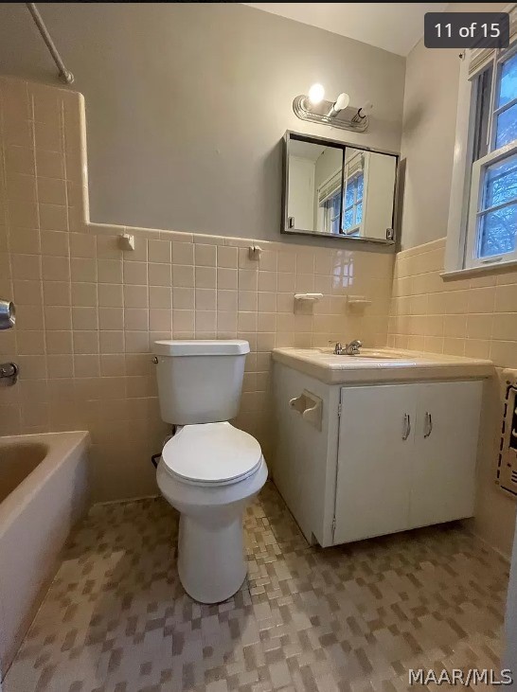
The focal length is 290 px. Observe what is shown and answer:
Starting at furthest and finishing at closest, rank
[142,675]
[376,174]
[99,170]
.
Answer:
[376,174] > [99,170] > [142,675]

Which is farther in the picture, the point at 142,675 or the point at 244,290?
the point at 244,290

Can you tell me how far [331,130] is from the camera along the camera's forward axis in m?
1.59

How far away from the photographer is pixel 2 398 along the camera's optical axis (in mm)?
1290

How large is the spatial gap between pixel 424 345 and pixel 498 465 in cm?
62

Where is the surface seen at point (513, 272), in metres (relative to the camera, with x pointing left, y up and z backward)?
(-1.01, 0.29, -1.14)

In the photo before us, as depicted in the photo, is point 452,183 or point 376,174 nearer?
point 452,183

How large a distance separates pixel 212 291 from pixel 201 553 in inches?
43.8

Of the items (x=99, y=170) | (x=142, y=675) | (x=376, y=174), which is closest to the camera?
(x=142, y=675)

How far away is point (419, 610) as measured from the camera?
95 cm

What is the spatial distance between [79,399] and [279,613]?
118 centimetres

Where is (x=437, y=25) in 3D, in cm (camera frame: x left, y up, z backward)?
(-80, 142, -129)

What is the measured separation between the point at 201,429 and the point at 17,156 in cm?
138

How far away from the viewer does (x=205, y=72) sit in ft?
4.61

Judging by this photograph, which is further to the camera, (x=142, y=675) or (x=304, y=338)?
(x=304, y=338)

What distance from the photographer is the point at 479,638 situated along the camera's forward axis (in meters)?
0.86

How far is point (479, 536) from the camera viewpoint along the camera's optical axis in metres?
1.27

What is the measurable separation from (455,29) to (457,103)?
0.27 m

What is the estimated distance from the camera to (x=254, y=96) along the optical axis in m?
1.47

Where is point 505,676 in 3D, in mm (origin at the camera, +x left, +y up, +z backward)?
(-470, -630, -553)

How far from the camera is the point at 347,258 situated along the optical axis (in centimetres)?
169

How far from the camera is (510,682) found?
21.7 inches

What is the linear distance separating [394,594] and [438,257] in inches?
57.5
